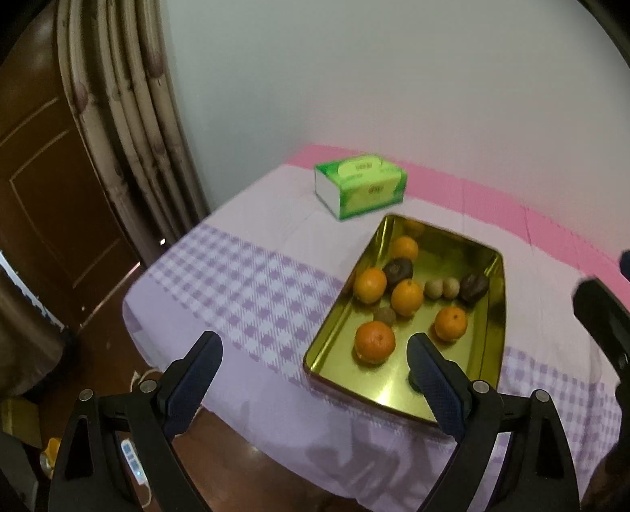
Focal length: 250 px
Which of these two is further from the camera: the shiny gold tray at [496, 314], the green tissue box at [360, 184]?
the green tissue box
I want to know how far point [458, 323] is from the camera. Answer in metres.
0.222 m
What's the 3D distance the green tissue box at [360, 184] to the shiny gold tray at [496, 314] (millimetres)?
263 mm
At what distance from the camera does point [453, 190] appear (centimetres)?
45.5 cm
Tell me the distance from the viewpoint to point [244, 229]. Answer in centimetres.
39.0 cm
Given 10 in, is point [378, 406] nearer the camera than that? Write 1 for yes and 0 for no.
1
